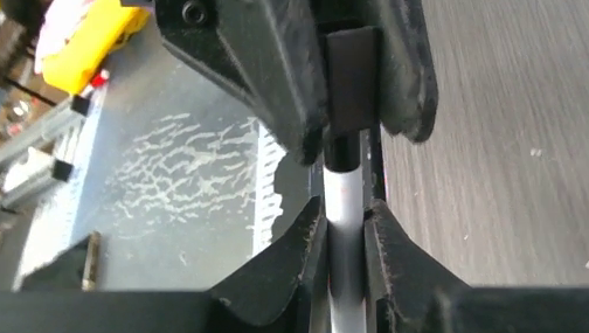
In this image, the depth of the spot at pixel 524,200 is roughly 30.6 cm.
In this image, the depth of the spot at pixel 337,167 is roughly 11.7 cm.
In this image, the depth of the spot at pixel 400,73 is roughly 9.9 cm.
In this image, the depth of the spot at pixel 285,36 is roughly 9.0 cm.
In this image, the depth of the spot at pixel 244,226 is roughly 47.2 cm.
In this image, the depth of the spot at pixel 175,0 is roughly 14.0 cm.
